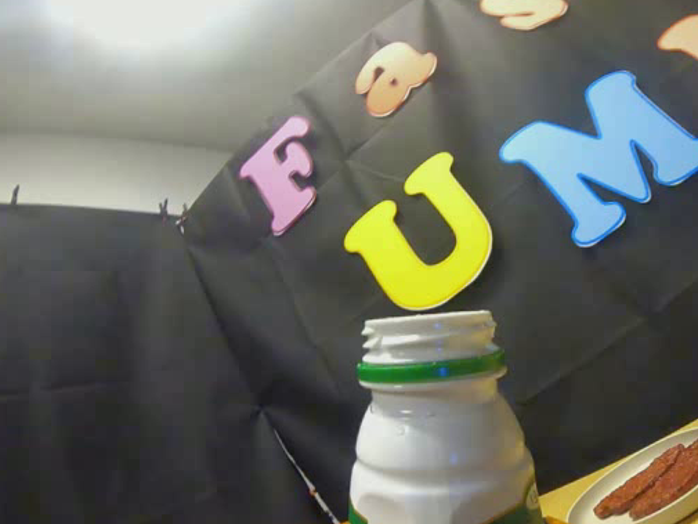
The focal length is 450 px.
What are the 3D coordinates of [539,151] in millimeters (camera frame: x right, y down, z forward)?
(354, -263, 812)

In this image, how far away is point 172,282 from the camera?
1.25 m

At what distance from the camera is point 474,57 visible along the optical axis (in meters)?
0.95

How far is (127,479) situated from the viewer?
2.511 feet

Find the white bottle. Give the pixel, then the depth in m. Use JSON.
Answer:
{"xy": [447, 520], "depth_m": 0.083}

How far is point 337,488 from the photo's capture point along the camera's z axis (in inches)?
38.67

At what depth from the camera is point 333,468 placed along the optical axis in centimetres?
99.8

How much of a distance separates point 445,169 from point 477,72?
28.7 cm

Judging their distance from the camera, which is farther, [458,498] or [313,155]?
[313,155]

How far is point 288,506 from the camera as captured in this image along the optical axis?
3.039ft

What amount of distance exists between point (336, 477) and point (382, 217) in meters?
0.72

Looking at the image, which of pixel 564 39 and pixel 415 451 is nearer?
pixel 415 451

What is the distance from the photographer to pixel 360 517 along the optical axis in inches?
3.80

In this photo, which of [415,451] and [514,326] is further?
[514,326]

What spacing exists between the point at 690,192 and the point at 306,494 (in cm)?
113.3

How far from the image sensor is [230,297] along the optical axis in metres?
1.24

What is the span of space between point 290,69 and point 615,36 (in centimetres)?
114.6

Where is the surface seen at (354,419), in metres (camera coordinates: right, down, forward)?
(0.002, 0.414, 0.996)
